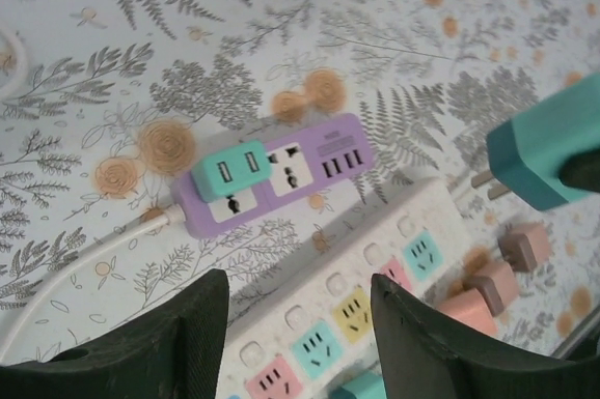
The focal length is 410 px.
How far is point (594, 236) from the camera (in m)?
0.511
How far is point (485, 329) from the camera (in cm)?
37.0
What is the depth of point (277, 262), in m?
0.332
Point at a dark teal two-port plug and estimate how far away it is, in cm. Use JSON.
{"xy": [585, 118], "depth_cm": 14.0}
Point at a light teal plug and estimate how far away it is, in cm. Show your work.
Position in the image: (240, 166)
Edge pixels: (195, 183), (267, 158)
Size in pixels = √((267 − 195)² + (183 − 158)²) = 76 px
Real size ≈ 4.7 cm
Depth = focal length × real size / size in pixels = 410 × 4.7 / 76 = 25.4 cm
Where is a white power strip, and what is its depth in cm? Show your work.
Position in the image: (289, 347)
Edge pixels: (285, 284), (354, 362)
Size in pixels = √((354 − 285)² + (362 − 284)²) = 104 px
Real size ≈ 8.3 cm
Depth = focal length × real size / size in pixels = 410 × 8.3 / 104 = 32.7 cm
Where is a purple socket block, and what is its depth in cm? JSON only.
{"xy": [334, 149], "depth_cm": 32.3}
